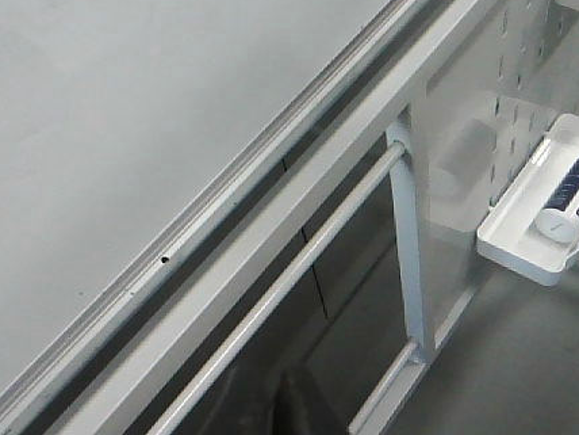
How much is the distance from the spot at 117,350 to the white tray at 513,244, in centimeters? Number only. 47.0
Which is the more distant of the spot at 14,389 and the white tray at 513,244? white tray at 513,244
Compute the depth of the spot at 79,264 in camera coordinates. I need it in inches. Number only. 9.5
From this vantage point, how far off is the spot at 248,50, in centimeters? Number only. 27.2
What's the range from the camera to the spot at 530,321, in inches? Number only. 42.4
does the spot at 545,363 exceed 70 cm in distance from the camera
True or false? True.
